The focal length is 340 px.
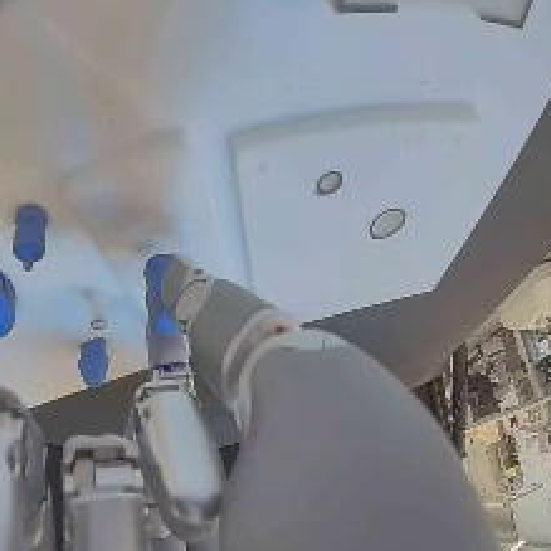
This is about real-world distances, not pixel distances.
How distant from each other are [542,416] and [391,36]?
320.9cm

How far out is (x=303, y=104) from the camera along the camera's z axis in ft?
0.434

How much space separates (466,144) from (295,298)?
5.11 inches

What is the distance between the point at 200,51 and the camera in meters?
0.107

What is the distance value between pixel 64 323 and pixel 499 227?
309 millimetres

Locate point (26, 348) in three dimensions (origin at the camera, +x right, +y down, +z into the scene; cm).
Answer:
(-16.8, 3.0, 19.0)

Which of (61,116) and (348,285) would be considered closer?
(61,116)

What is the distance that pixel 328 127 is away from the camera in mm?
137

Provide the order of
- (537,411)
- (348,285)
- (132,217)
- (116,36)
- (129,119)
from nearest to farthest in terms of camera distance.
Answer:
1. (116,36)
2. (129,119)
3. (132,217)
4. (348,285)
5. (537,411)

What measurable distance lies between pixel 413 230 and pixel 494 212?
0.072 metres

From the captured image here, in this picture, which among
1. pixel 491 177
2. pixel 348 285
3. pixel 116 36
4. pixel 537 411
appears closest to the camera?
pixel 116 36

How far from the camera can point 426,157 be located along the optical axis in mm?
159

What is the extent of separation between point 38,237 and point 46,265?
0.034 m

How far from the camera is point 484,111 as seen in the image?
5.84 inches

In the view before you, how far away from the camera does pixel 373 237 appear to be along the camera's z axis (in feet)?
0.649

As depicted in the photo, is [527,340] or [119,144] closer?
[119,144]

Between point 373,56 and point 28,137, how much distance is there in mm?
126

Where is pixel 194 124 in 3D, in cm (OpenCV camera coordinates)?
(-2.9, -4.7, 12.6)

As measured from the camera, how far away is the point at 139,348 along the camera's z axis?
0.237 m

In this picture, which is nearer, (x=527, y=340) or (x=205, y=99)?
(x=205, y=99)

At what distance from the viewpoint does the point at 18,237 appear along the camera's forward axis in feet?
0.382

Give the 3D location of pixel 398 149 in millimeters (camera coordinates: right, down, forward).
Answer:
(56, -48, 152)

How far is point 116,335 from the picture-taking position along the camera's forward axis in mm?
216
